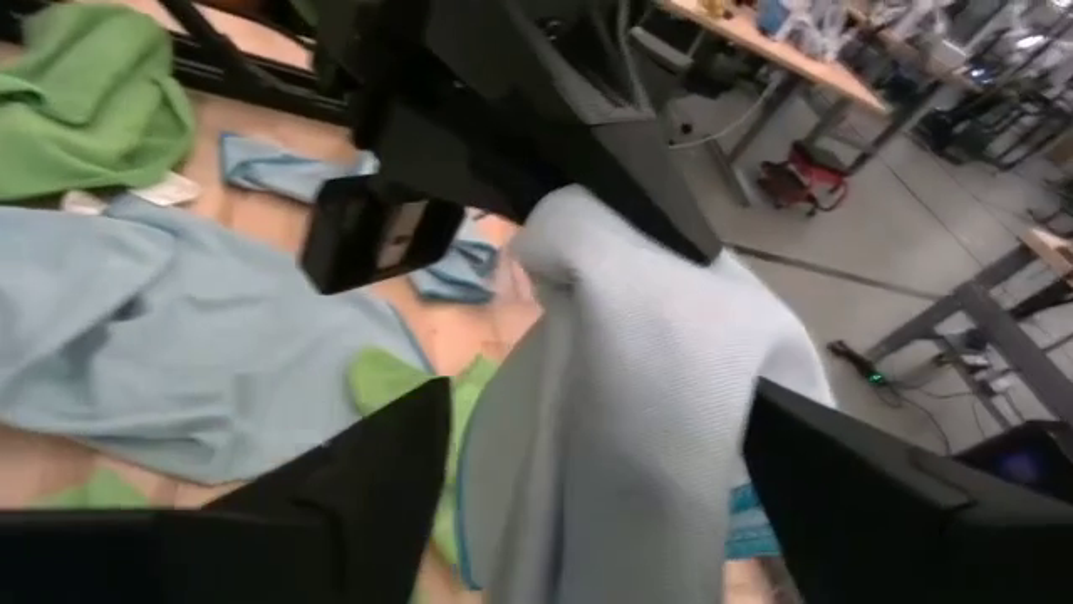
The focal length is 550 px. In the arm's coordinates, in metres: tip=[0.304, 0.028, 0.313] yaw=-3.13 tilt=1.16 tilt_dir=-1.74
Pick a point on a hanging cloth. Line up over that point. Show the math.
Hanging cloth: pixel (637, 386)
Going straight down, the gripper lands at: (592, 399)
Error right in the picture ≈ -0.002 m
Error up in the picture ≈ -0.010 m (as if seen from straight overhead; perspective puts the point's pixel above the landing spot)
Picture right, in the arm's axes = (cos(yaw), sin(yaw)) = (cos(-3.13), sin(-3.13)) = (-1.000, -0.012)
Picture up, in the arm's axes = (-sin(yaw), cos(yaw)) = (0.012, -1.000)
Move = error right × picture right + error up × picture up = -0.002 × (-1.000, -0.012) + (-0.010) × (0.012, -1.000) = (0.002, 0.010) m
Target = tip + move = (0.304, 0.028) + (0.002, 0.010) = (0.306, 0.038) m
Distance to move = √(0.002² + 0.010²) = 0.010 m
Lined up to begin with (within 0.02 m)? 0.010 < 0.02, so yes
